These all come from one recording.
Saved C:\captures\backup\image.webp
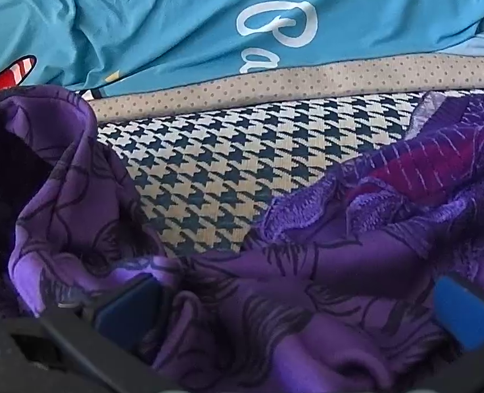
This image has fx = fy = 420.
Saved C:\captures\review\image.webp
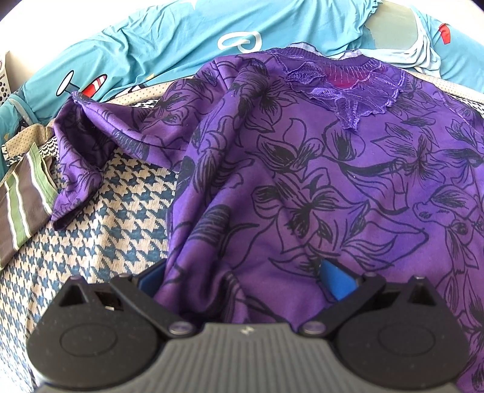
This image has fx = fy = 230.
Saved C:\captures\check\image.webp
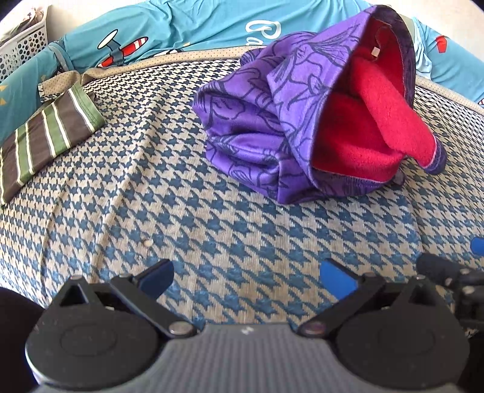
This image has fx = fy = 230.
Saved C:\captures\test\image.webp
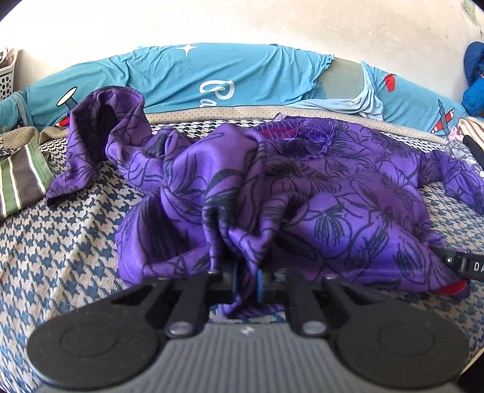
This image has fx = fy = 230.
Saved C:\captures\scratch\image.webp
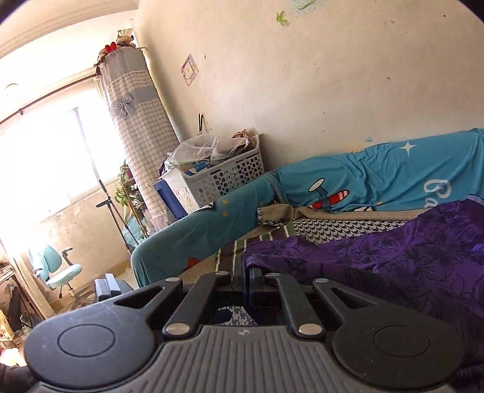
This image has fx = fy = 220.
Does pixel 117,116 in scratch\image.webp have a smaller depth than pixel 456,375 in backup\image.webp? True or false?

False

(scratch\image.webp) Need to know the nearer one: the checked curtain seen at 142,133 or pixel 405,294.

Pixel 405,294

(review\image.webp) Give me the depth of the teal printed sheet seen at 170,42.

Approximately 30.8 centimeters

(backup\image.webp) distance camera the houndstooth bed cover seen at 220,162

Approximately 32.6 centimeters

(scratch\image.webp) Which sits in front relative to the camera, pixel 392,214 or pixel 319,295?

Pixel 319,295

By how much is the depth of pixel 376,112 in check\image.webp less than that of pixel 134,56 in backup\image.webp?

27.3 centimeters

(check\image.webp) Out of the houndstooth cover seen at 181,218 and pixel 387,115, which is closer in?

Pixel 387,115

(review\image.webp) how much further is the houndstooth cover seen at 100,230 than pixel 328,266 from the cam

Approximately 6.8 centimeters

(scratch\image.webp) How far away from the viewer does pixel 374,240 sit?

Approximately 41.3 centimeters

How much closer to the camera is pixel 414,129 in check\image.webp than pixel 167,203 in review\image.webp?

8.9 centimeters

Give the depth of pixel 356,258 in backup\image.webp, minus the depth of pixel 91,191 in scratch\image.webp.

-202.4 centimeters

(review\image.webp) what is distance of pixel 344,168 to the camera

Approximately 19.2 centimeters

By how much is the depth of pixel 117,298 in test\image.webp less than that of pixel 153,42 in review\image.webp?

23.1 centimeters

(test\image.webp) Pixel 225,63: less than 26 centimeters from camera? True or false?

False

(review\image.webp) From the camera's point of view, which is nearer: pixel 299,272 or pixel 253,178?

Pixel 299,272

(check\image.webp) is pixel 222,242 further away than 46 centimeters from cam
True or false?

False

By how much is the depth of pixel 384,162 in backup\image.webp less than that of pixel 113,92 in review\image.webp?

9.8 centimeters

